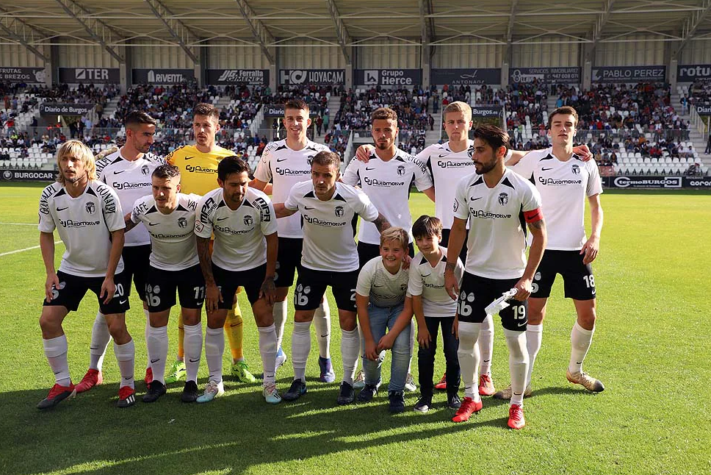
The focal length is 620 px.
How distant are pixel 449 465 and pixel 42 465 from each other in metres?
2.59

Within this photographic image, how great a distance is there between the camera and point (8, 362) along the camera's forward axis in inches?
230

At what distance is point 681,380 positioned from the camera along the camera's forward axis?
537 centimetres

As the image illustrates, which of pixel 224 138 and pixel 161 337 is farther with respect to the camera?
pixel 224 138

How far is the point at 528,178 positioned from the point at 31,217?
1592cm

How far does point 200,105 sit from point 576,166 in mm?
3306

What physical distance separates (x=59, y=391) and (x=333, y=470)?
2430mm

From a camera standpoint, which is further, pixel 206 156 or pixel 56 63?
pixel 56 63

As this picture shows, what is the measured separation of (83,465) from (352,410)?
195 centimetres

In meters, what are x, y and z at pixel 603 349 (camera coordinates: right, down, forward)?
(2.52, 1.14, 6.30)

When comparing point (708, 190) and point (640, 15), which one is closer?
point (708, 190)

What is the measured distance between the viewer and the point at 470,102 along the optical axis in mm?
41186

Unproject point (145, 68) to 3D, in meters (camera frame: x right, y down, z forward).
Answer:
(-15.59, -12.55, 45.97)

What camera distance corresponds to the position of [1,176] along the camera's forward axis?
33.7 meters

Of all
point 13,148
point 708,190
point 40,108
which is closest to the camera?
point 708,190

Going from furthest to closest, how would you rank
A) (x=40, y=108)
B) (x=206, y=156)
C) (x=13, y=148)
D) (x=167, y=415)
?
(x=40, y=108), (x=13, y=148), (x=206, y=156), (x=167, y=415)

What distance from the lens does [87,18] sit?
37.7 metres

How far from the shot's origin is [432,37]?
42113mm

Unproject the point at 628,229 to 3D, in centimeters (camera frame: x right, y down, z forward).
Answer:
(672, -19, 1525)

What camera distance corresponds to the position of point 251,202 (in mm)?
5029

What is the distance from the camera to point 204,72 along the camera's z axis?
45.3 metres

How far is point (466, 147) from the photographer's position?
18.8ft

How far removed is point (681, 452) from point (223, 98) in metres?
43.4
